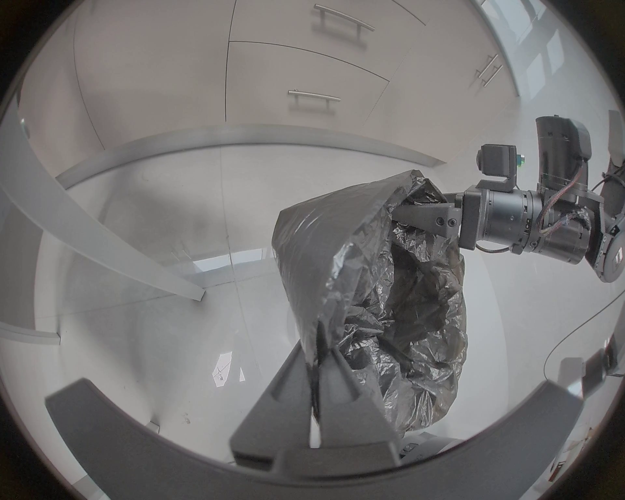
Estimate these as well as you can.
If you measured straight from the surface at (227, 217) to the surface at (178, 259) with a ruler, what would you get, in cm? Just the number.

15.8

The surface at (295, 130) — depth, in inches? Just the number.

19.3

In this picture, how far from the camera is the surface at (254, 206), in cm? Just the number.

43.0

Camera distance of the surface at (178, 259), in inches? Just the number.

12.6

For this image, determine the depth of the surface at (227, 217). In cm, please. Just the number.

39.5

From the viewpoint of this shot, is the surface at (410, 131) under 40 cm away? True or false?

false

